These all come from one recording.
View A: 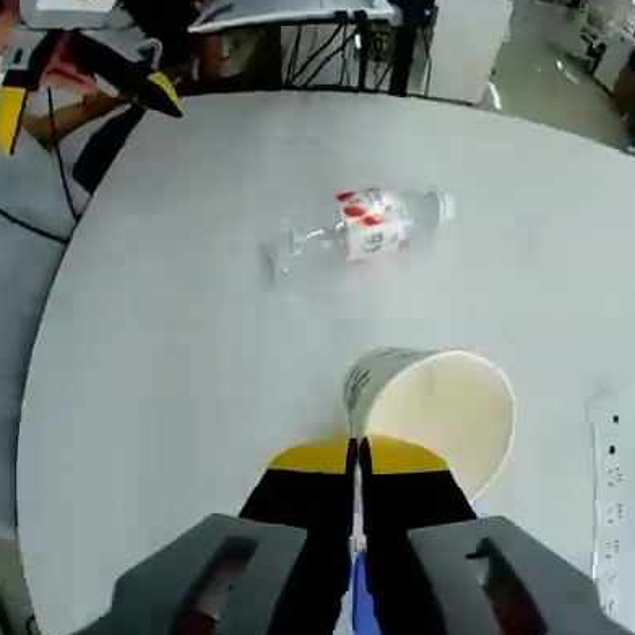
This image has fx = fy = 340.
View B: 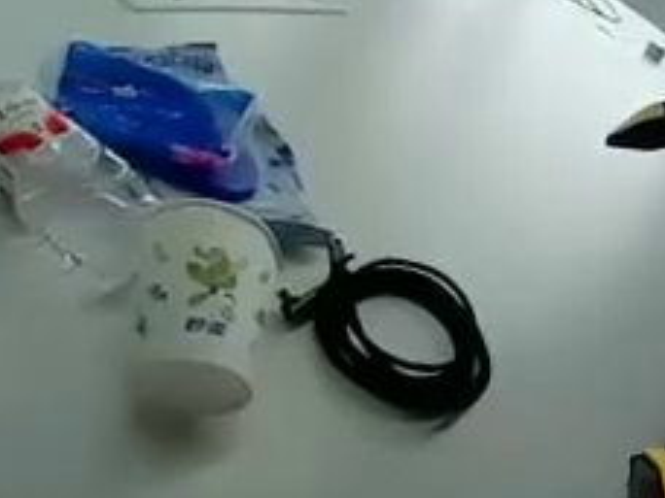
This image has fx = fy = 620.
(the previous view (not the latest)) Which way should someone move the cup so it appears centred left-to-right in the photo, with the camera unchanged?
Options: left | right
left
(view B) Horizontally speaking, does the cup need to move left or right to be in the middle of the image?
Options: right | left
right
